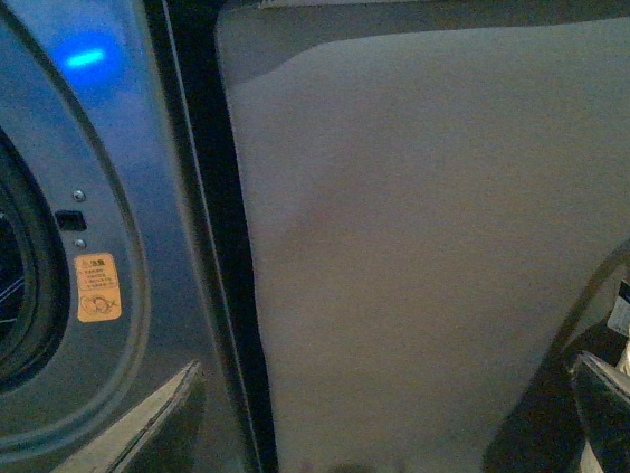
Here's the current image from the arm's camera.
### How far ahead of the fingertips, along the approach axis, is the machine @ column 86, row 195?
approximately 8 in

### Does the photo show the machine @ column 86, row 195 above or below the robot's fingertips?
above

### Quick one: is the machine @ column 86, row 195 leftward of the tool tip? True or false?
true

